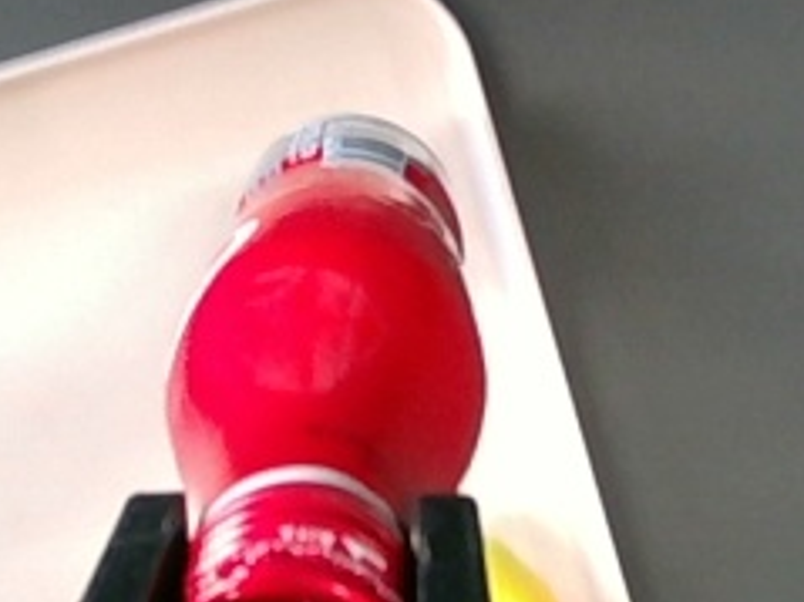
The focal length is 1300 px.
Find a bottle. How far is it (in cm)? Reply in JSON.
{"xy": [331, 358], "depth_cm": 17.1}
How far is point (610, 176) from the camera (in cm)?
36.8
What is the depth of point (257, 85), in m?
0.37
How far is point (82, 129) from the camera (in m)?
0.37
